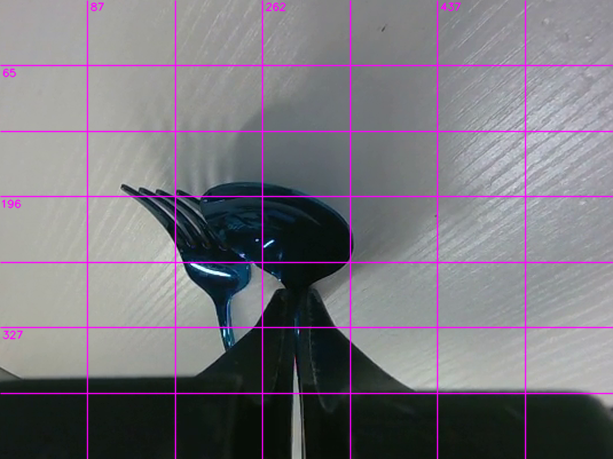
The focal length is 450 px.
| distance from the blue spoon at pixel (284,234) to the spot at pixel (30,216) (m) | 0.097 |
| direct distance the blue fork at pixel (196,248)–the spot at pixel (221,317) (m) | 0.031 |
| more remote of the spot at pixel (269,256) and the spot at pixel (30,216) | spot at pixel (30,216) |
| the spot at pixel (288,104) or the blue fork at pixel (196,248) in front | spot at pixel (288,104) |
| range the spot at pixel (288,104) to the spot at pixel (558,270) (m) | 0.081 |
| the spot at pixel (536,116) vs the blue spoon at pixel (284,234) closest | spot at pixel (536,116) |
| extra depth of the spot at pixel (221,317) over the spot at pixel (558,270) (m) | 0.040 |
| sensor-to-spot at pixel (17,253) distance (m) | 0.171 |
